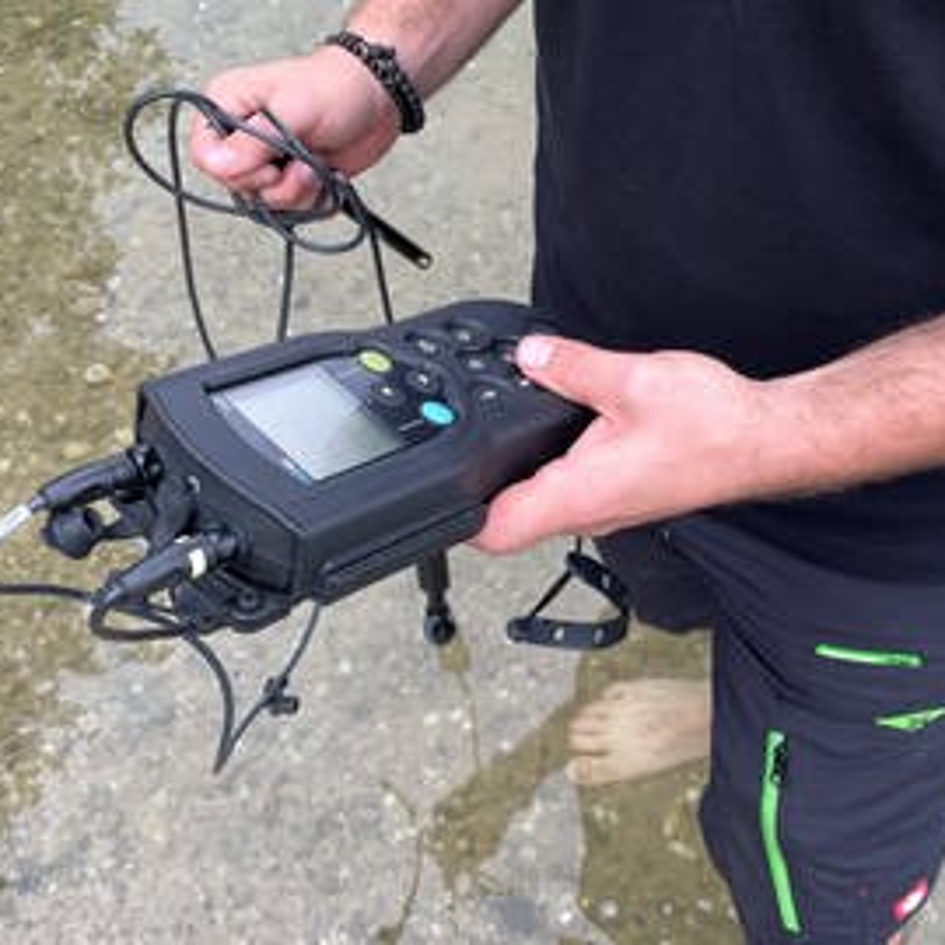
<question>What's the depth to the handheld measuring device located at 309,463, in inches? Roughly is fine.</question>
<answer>Approximately 38 inches</answer>
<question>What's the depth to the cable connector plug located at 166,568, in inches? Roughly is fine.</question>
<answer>Approximately 36 inches</answer>
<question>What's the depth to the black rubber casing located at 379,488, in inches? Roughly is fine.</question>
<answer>Approximately 38 inches</answer>
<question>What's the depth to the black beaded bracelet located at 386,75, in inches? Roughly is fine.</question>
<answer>Approximately 46 inches</answer>
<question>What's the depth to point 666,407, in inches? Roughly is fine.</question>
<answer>Approximately 38 inches</answer>
